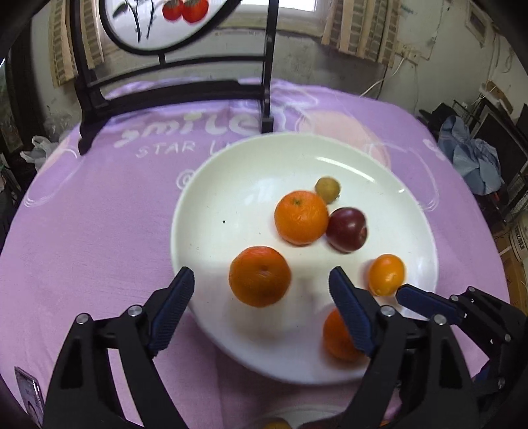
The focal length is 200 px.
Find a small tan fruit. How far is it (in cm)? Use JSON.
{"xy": [327, 186], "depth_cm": 19.3}
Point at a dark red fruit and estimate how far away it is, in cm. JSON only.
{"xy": [347, 222], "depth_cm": 15.5}
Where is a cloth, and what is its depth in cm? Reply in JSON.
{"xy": [86, 243], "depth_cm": 16.0}
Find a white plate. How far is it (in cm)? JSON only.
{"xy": [224, 210], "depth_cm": 18.9}
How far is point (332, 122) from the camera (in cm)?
30.0
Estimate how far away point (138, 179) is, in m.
0.212
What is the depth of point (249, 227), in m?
0.185
